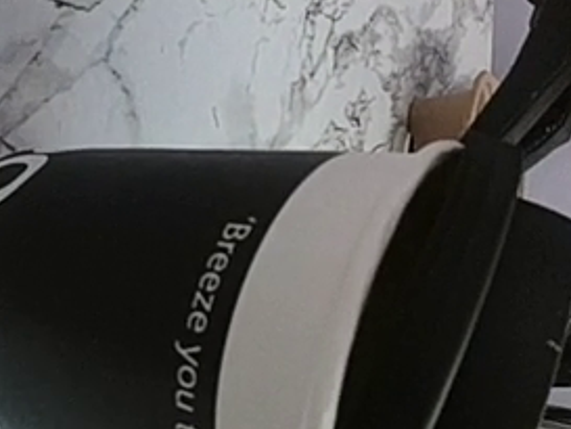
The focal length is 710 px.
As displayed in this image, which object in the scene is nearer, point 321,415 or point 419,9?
point 321,415

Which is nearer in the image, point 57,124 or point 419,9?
point 57,124

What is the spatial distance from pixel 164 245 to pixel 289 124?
0.191 meters

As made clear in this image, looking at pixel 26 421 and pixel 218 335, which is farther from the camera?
pixel 26 421

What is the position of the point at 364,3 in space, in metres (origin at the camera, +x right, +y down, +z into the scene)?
(0.038, -0.103, 0.331)

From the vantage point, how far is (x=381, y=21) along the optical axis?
1.163 feet

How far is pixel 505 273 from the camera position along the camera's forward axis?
0.094m

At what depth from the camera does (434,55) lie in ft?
1.426

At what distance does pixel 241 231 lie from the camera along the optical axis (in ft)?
0.322

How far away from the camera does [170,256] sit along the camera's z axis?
0.100 m

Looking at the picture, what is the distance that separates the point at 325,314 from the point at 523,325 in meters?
0.027

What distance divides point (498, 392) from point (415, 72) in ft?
1.133

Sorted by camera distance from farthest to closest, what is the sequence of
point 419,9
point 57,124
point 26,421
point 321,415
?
point 419,9 → point 57,124 → point 26,421 → point 321,415

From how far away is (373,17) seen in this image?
343mm

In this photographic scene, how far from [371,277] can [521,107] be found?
0.216 ft

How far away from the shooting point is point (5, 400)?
11.9 centimetres

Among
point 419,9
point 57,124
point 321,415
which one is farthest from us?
point 419,9

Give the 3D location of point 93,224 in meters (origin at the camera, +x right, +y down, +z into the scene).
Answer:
(-0.031, 0.002, 0.112)

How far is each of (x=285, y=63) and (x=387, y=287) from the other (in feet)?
0.652

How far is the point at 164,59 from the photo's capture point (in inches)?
8.27

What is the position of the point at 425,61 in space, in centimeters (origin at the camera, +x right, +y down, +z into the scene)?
(8.6, -9.4, 42.2)

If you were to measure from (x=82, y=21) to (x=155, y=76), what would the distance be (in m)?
0.035

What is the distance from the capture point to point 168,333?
96 millimetres
